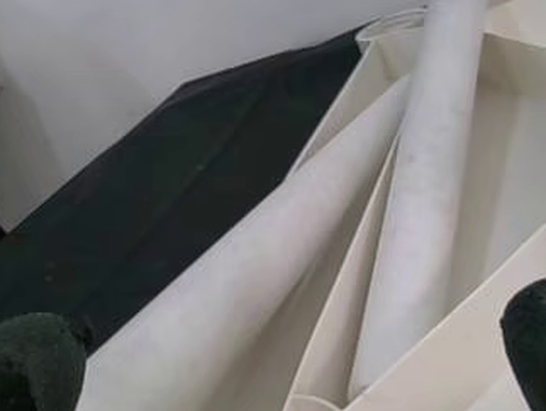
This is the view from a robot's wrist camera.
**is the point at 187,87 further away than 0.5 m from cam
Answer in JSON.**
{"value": true}

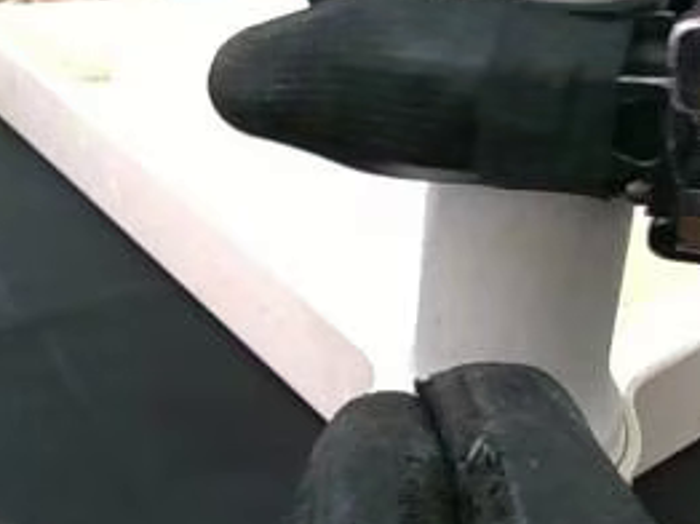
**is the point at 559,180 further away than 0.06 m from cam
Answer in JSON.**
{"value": true}

